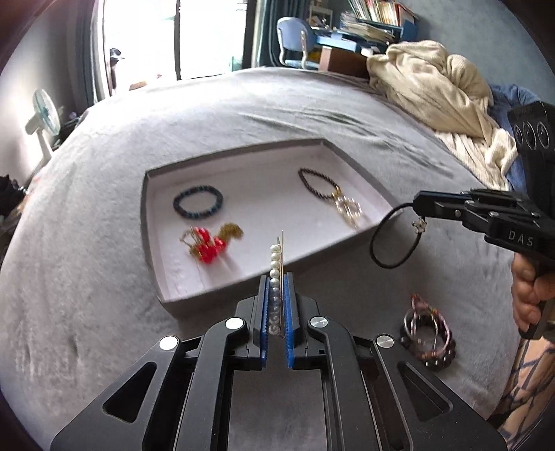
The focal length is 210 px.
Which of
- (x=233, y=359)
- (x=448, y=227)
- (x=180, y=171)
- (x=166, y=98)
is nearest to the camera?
(x=233, y=359)

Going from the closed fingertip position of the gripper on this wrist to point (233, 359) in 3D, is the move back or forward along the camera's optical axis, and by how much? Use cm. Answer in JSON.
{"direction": "back", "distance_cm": 6.5}

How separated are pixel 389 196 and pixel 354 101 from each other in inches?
27.04

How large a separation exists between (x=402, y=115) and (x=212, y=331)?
1.095 meters

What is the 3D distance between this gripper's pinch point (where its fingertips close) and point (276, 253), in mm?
21

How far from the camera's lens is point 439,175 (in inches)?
16.74

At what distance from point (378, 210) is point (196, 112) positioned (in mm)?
472

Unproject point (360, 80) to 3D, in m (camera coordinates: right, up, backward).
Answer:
(0.479, 0.857, -0.945)

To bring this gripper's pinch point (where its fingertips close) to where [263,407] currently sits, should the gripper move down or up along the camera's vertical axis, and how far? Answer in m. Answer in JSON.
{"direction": "down", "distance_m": 0.101}

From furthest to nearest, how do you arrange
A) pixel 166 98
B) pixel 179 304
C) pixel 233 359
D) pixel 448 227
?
pixel 166 98, pixel 448 227, pixel 179 304, pixel 233 359

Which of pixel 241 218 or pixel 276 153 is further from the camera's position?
pixel 276 153

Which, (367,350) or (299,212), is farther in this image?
(299,212)

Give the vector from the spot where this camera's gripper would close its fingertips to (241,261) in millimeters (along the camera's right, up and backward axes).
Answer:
(-36, 3, -78)

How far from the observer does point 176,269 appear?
191mm

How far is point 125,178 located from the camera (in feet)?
0.895

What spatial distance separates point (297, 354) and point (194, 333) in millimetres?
125

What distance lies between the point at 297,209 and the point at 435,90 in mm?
946

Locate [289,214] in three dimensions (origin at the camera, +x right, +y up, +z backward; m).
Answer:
(0.014, 0.018, -0.261)

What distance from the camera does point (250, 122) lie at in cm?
43.1

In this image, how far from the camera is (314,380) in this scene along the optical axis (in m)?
0.141

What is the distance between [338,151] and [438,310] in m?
0.282

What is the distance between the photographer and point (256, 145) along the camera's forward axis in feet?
0.981

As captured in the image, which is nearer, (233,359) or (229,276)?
(233,359)

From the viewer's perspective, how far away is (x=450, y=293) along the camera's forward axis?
0.205 m

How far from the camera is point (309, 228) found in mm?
250

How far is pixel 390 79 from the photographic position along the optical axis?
2.605ft

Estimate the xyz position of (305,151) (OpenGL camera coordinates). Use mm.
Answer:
(48, 133, -346)
